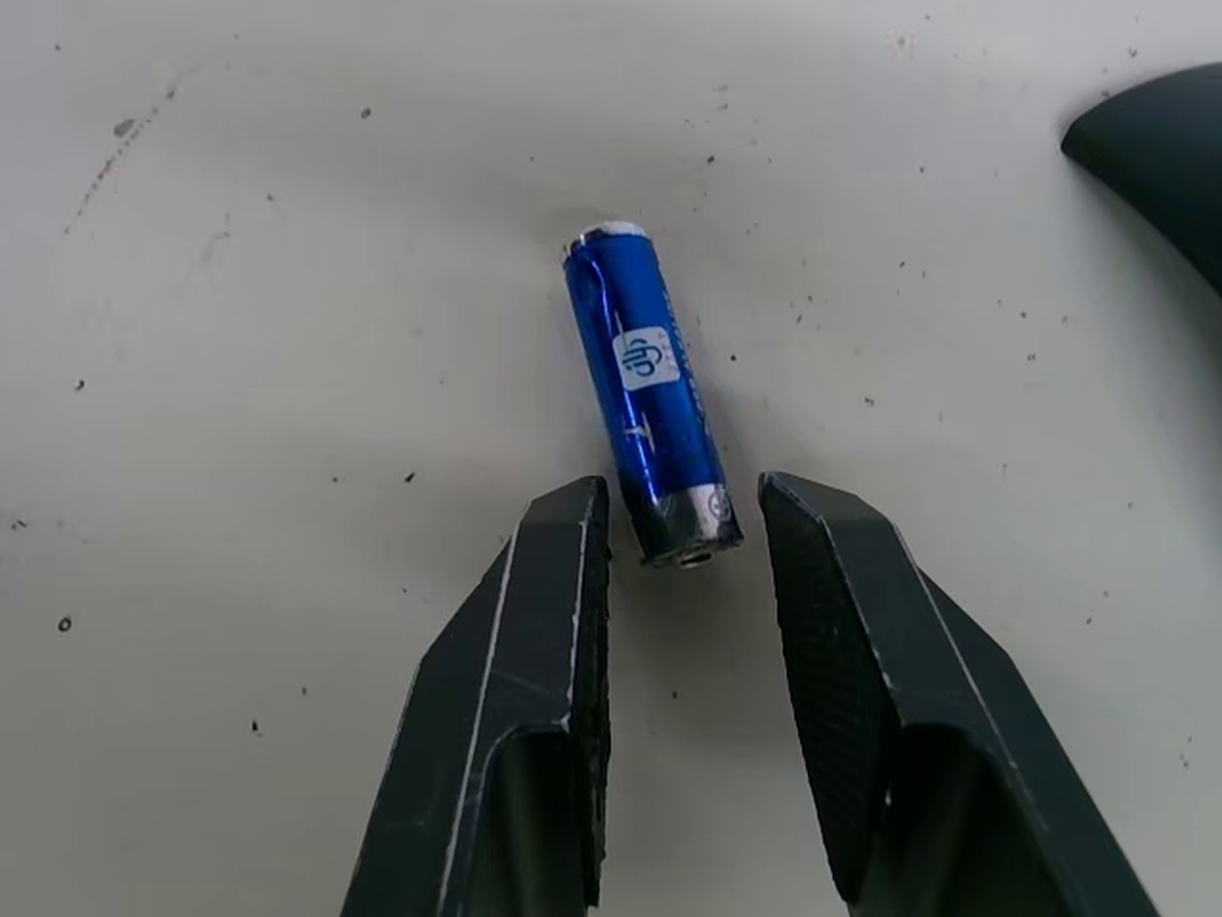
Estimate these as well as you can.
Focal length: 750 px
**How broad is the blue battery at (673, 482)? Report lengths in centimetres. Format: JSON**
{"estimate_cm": 1.3}

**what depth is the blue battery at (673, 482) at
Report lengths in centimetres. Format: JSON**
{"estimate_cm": 9.5}

